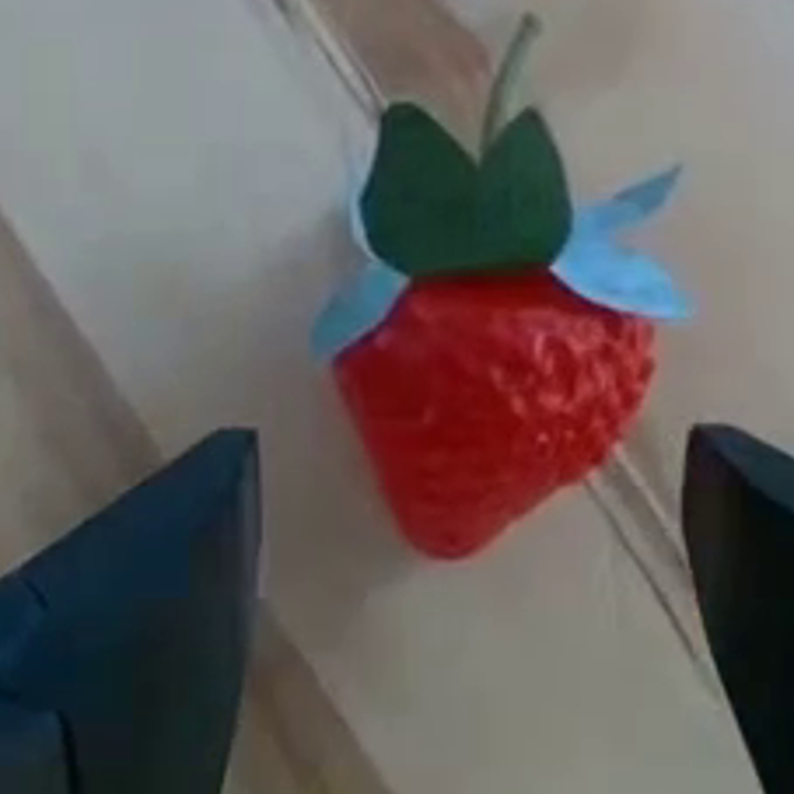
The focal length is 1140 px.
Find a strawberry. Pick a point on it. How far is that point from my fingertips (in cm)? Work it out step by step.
Where the fingertips would meet: at (481, 479), depth ≈ 10.9 cm
Strawberry: at (484, 330), depth ≈ 10.1 cm
Ahead = object depth - fingertip depth = 10.1 - 10.9 = -0.8 cm
Right of the fingertips ≈ 0.0 cm
Down from the fingertips ≈ -1.5 cm
Straight-line distance = √(ahead² + right² + down²) = √((-0.8)² + 0.0² + (-1.5)²) = 1.7 cm
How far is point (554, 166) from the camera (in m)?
0.102
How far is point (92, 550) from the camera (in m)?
0.077
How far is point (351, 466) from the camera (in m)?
0.124
